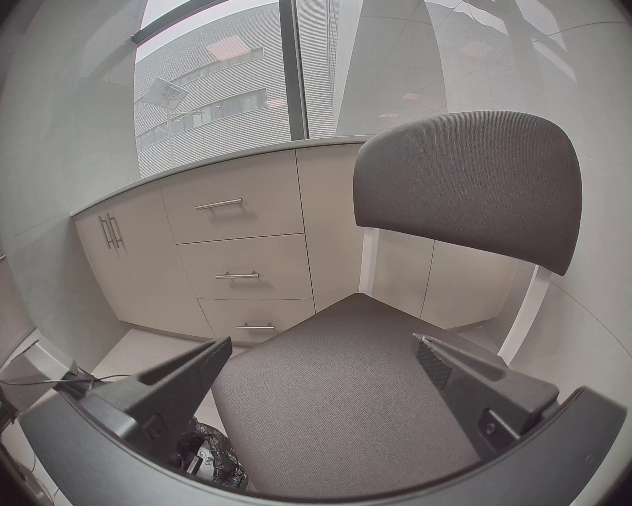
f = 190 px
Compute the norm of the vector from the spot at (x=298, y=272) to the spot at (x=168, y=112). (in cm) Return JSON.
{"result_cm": 123.1}
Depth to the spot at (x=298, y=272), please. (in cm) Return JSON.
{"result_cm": 56.9}
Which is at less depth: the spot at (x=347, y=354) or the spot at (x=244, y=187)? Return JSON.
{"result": "spot at (x=347, y=354)"}
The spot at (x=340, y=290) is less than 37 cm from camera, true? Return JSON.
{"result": false}
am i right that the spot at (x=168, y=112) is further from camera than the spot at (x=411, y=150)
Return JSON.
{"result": true}
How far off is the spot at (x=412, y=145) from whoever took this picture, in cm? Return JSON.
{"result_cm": 26.0}
